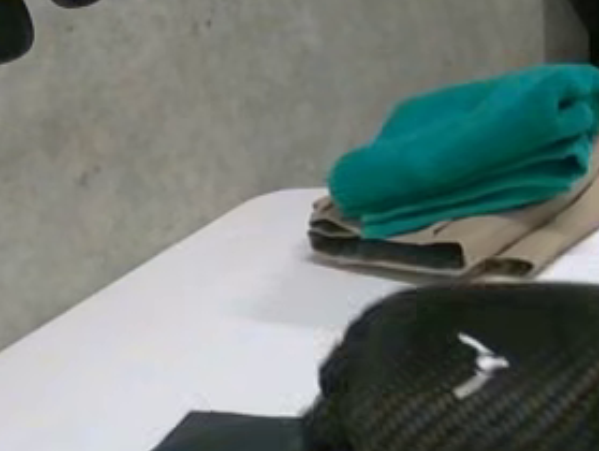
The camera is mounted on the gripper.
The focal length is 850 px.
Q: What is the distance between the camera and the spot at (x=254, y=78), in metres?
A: Around 1.023 m.
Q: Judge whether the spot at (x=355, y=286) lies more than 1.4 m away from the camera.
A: No.
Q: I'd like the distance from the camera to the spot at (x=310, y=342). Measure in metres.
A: Around 0.600 m.
